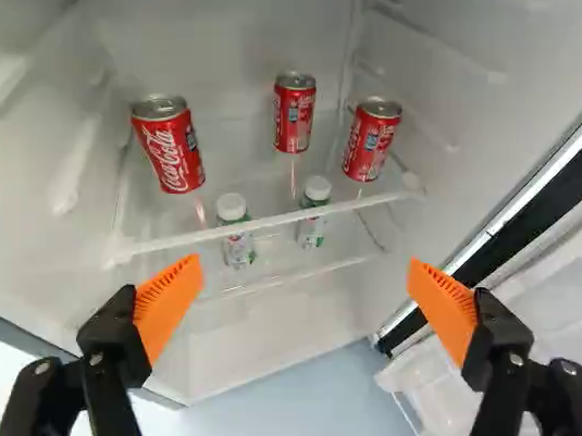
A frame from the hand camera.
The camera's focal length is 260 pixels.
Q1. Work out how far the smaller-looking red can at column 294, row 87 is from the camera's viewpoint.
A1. about 0.332 m

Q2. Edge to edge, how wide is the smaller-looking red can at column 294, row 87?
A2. about 0.052 m

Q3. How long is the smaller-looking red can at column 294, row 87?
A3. about 0.109 m

